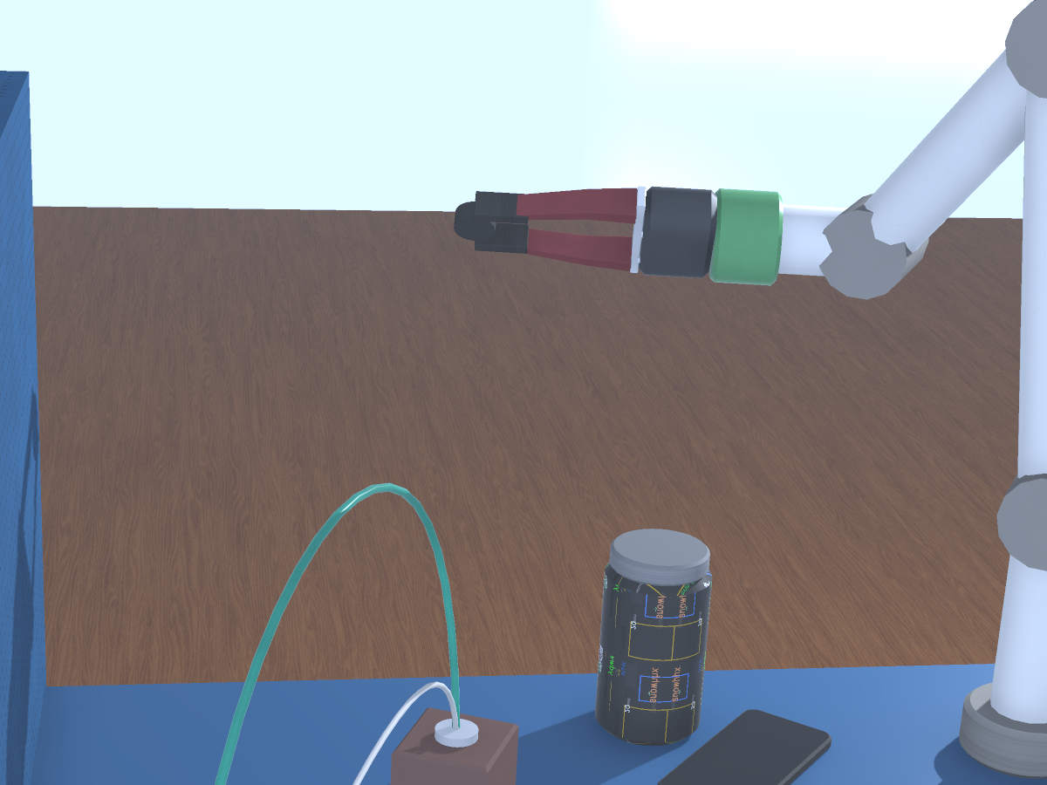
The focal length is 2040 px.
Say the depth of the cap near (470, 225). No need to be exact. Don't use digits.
One hundred forty-eight centimetres
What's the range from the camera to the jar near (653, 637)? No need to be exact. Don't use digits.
One hundred thirty-nine centimetres
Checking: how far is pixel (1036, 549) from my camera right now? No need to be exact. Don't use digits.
One hundred thirty-six centimetres
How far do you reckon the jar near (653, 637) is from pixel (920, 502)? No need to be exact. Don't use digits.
Two hundred fifty-seven centimetres
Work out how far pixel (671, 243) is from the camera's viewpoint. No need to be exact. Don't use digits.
One hundred forty-seven centimetres
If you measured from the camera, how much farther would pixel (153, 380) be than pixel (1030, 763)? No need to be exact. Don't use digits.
Two hundred ninety-two centimetres
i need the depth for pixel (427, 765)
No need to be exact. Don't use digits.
One hundred thirteen centimetres
